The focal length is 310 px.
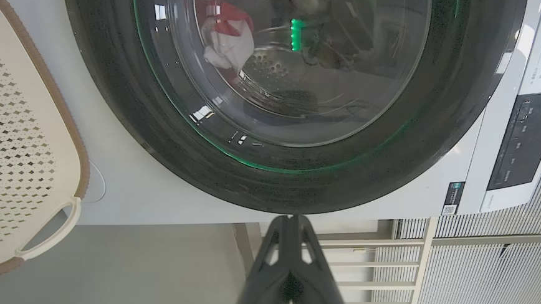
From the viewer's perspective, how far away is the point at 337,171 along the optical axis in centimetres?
41.9

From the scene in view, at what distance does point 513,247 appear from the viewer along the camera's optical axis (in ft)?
4.994

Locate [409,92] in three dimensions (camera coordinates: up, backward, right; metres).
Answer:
(0.075, -0.379, 0.175)

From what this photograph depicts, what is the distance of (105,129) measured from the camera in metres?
0.473

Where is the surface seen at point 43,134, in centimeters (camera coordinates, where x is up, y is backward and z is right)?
(2.4, -46.1, -32.3)

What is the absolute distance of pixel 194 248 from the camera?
1.152 m

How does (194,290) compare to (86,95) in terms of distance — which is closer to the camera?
(86,95)

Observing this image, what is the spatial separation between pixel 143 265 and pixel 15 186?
0.447m

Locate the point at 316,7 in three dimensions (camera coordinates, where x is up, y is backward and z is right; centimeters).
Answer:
(20.1, -44.7, 6.5)

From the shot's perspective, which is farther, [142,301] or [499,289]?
[499,289]

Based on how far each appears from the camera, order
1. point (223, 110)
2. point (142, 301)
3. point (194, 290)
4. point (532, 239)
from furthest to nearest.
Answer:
point (532, 239) > point (194, 290) > point (142, 301) > point (223, 110)

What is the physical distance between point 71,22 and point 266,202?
1.035ft

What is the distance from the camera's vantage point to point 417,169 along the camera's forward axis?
372mm

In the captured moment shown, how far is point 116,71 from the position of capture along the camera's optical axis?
0.388 metres

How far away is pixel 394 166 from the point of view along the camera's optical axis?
1.267 ft

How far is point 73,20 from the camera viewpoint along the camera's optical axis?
1.218ft

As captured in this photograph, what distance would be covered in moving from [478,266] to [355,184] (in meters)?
1.805

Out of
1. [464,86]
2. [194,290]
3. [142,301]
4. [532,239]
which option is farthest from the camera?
[532,239]

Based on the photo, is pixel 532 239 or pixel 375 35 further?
pixel 532 239

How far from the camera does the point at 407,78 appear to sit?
381 mm

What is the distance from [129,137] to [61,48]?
135mm

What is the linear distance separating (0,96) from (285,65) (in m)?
0.396

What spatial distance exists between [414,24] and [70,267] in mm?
715
